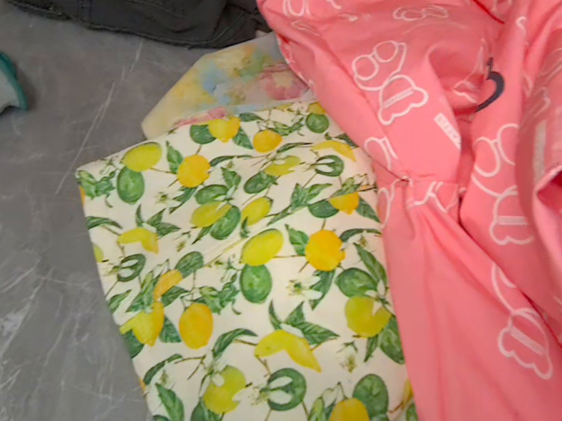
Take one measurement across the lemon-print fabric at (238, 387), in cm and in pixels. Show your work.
True size ≈ 13.3 cm
Edges: (149, 405), (402, 355)
Apparent size = sqrt((402 - 149)^2 + (405 - 355)^2) = 258 px
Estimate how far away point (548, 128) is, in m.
0.221
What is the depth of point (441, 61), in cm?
31.3
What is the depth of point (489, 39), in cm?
35.0
